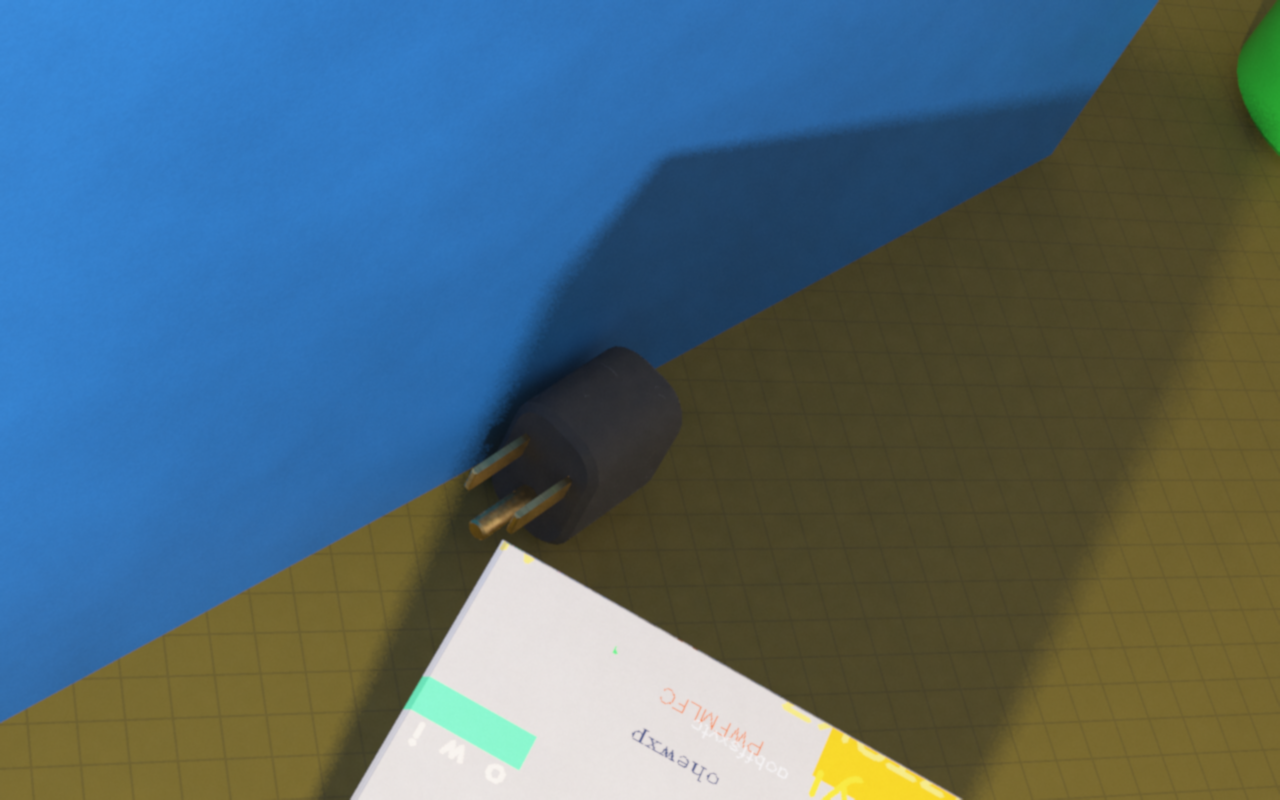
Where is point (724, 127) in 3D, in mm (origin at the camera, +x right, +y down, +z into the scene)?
(16, -53, 466)

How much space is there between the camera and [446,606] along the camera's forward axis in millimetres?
499

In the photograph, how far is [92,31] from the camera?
0.30m

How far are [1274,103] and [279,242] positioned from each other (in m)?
0.38

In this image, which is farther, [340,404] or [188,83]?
[340,404]

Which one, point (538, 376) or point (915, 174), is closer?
point (538, 376)

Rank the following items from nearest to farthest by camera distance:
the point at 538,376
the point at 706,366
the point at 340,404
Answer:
1. the point at 340,404
2. the point at 538,376
3. the point at 706,366

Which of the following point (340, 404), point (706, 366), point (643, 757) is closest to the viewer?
point (643, 757)

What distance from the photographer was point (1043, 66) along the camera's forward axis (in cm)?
57.7

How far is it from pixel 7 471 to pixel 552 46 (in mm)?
108

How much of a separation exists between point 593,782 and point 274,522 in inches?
6.95

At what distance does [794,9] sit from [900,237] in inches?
6.71

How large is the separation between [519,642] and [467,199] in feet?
0.39

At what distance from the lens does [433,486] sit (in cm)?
51.4

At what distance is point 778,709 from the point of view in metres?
0.32

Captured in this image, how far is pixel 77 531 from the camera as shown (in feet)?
1.34

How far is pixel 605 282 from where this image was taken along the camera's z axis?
0.49 metres

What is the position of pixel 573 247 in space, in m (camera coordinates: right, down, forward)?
(-0.013, -0.029, 0.461)

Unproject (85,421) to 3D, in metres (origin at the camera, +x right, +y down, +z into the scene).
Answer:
(-0.087, 0.003, 0.378)

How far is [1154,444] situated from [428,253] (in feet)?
0.80

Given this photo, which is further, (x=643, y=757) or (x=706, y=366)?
(x=706, y=366)

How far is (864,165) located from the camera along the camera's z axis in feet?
1.78

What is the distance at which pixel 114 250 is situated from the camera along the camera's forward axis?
0.34m
